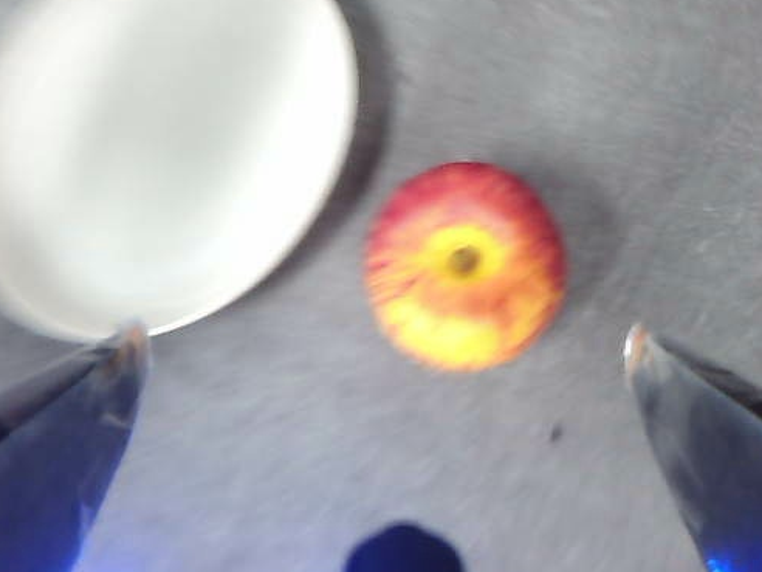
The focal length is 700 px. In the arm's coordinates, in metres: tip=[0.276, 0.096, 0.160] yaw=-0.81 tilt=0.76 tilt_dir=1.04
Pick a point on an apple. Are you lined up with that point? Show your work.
Apple: pixel (465, 262)
Going straight down, the gripper lands at: (485, 406)
Gap right in the picture ≈ 0.002 m
Gap up in the picture ≈ 0.040 m
Picture right, in the arm's axes = (cos(yaw), sin(yaw)) = (cos(-0.81), sin(-0.81)) = (0.689, -0.724)
Picture up, in the arm's axes = (-sin(yaw), cos(yaw)) = (0.724, 0.689)
Move = gap right × picture right + gap up × picture up = 0.002 × (0.689, -0.724) + 0.040 × (0.724, 0.689) = (0.030, 0.026) m
Target = tip + move = (0.276, 0.096) + (0.030, 0.026) = (0.306, 0.122) m
Distance to move = √(0.030² + 0.026²) = 0.040 m
Lined up (within 0.02 m)? 0.040 ≥ 0.02, so no
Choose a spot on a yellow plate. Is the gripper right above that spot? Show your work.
Yellow plate: pixel (147, 129)
Going straight down, the gripper lands at: (485, 406)
Gap right in the picture ≈ -0.165 m
Gap up in the picture ≈ 0.135 m
Picture right, in the arm's axes = (cos(yaw), sin(yaw)) = (cos(-0.81), sin(-0.81)) = (0.689, -0.724)
Picture up, in the arm's axes = (-sin(yaw), cos(yaw)) = (0.724, 0.689)
Move = gap right × picture right + gap up × picture up = -0.165 × (0.689, -0.724) + 0.135 × (0.724, 0.689) = (-0.016, 0.212) m
Target = tip + move = (0.276, 0.096) + (-0.016, 0.212) = (0.260, 0.308) m
Distance to move = √((-0.016)² + 0.212²) = 0.213 m
Lined up (within 0.02 m)? 0.213 ≥ 0.02, so no
